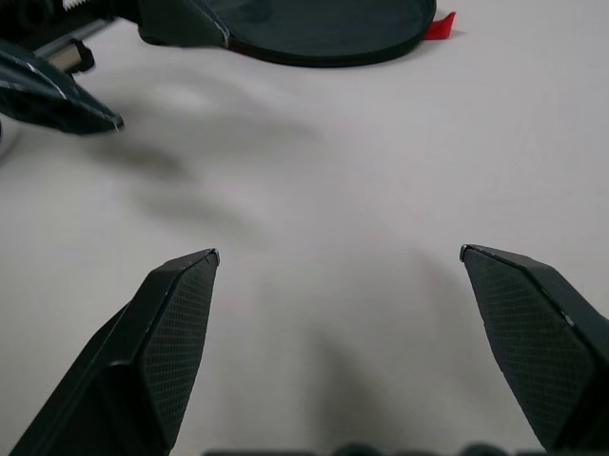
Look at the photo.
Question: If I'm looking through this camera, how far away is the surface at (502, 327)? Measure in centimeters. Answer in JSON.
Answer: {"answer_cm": 8.2}

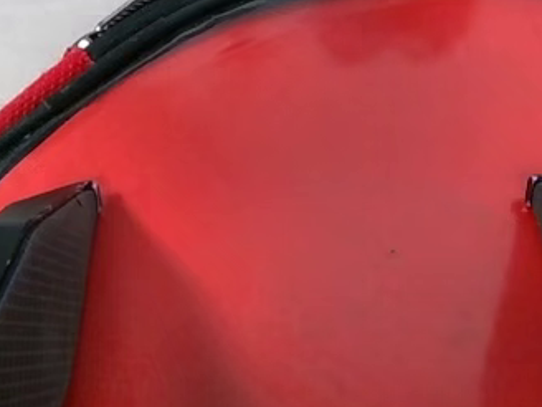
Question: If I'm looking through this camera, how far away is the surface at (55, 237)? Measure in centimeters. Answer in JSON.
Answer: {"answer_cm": 8.2}

